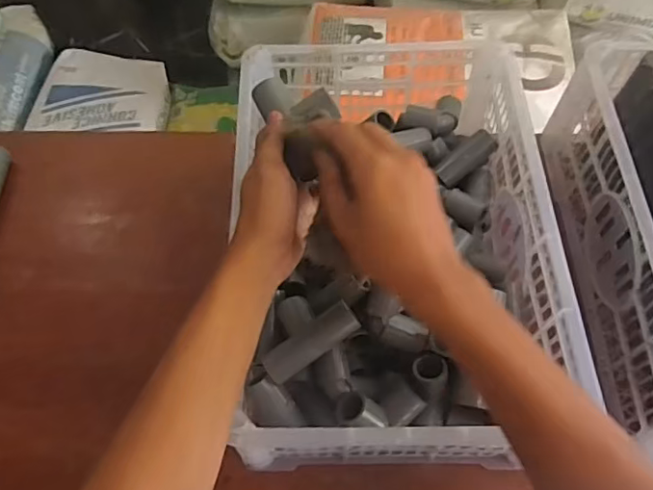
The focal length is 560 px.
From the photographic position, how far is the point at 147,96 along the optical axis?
1.263 metres

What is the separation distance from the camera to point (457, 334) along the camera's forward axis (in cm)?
34.9

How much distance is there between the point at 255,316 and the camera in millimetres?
402

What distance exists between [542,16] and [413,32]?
265 millimetres

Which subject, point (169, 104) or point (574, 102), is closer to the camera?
point (574, 102)

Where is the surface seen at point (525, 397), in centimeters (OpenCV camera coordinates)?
(11.7, 9.0, 33.3)

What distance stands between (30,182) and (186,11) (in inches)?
40.62

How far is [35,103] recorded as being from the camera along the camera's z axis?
1.229 meters

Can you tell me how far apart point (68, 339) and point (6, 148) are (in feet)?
0.922

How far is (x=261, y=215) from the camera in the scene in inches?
16.11

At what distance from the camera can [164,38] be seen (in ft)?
4.704

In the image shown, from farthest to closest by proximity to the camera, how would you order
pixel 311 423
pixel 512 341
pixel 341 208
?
1. pixel 311 423
2. pixel 341 208
3. pixel 512 341

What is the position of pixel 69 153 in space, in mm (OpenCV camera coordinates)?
(-324, -116, 696)

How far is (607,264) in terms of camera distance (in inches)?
22.35

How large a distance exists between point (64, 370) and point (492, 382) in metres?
0.437

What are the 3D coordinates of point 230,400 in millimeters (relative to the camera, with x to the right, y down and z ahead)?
(-66, 107, 380)

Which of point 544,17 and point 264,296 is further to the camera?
point 544,17

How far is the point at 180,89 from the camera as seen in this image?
1.395m

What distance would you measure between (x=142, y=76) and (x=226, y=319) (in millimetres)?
1058

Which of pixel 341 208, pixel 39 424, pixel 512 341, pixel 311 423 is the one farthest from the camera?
pixel 39 424

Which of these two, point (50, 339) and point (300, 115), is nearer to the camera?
point (300, 115)

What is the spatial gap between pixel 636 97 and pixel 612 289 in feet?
0.643

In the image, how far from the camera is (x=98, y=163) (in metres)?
0.687
